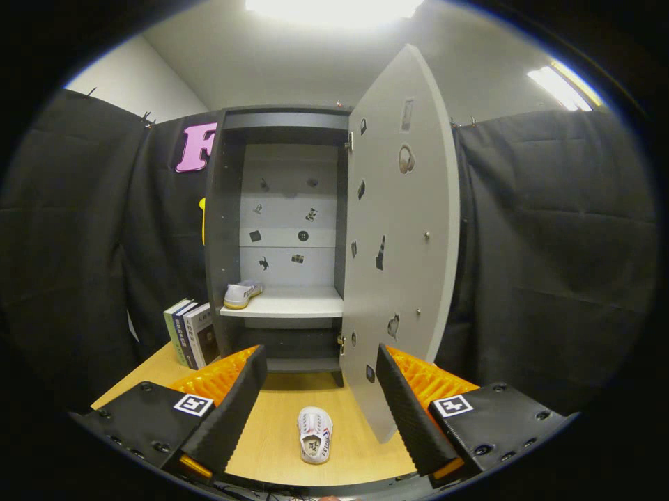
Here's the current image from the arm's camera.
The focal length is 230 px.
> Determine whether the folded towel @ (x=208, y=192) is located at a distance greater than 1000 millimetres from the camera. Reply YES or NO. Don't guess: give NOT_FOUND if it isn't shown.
NOT_FOUND
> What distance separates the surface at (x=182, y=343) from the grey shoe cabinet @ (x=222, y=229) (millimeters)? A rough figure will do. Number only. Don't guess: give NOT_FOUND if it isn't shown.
447
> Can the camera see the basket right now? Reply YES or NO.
NO
